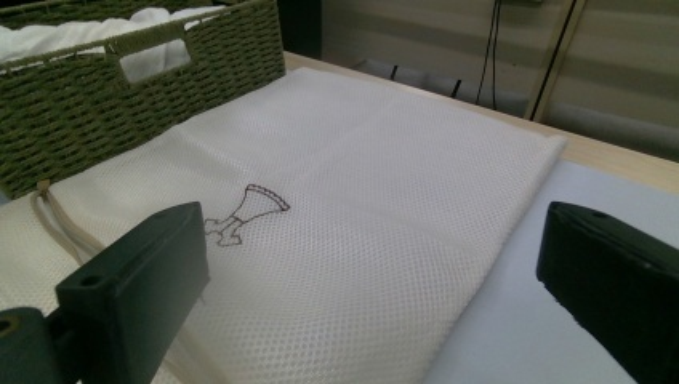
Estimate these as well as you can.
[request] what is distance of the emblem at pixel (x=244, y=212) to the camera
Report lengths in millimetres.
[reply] 314 mm
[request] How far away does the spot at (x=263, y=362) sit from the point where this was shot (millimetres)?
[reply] 208 mm
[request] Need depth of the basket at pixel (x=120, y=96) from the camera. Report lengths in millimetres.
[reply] 381 mm
